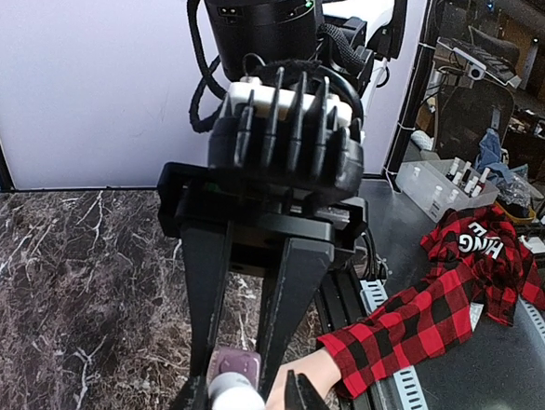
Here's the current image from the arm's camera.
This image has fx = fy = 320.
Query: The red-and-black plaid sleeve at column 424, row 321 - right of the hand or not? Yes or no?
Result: yes
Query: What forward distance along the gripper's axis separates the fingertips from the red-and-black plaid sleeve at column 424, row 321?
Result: 25.7 cm
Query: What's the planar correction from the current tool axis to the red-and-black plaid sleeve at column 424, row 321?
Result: right 27.9 cm, down 22.4 cm
